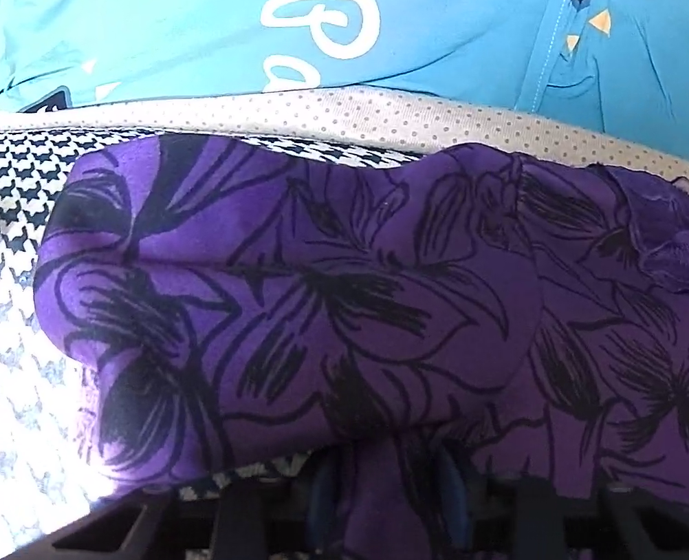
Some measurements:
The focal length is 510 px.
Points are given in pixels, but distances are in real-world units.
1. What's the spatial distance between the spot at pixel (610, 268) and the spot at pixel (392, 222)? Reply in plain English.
Taking depth into account, the spot at pixel (610, 268) and the spot at pixel (392, 222) are 4.4 inches apart.
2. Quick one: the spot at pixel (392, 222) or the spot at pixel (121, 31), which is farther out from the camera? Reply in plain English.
In this photo, of the spot at pixel (121, 31) and the spot at pixel (392, 222), the more distant one is the spot at pixel (121, 31).
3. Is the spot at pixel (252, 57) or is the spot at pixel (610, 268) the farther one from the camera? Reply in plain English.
Seen from the camera, of the spot at pixel (252, 57) and the spot at pixel (610, 268) the further one is the spot at pixel (252, 57).
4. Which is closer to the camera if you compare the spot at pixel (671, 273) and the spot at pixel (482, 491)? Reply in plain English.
Depth-wise, of the spot at pixel (671, 273) and the spot at pixel (482, 491), the nearer is the spot at pixel (482, 491).
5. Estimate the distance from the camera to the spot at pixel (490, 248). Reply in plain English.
Looking through the camera, the spot at pixel (490, 248) is about 7.6 inches away.
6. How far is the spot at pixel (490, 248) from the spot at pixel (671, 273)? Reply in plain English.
Measured in 3D, the distance from the spot at pixel (490, 248) to the spot at pixel (671, 273) is 4.6 inches.
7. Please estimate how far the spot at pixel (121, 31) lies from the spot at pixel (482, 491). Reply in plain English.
The vector from the spot at pixel (121, 31) to the spot at pixel (482, 491) has a length of 15.2 inches.
